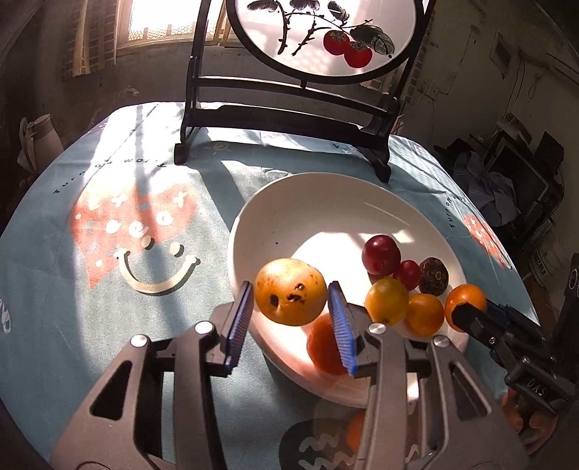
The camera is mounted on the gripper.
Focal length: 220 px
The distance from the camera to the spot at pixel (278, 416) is 0.113 m.
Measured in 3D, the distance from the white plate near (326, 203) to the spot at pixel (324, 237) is 0.049 m.
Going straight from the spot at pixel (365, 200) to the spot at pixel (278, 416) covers 0.256 m.
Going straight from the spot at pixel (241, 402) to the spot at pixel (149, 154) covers 0.326 m.
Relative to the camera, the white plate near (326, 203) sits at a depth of 0.259 m.
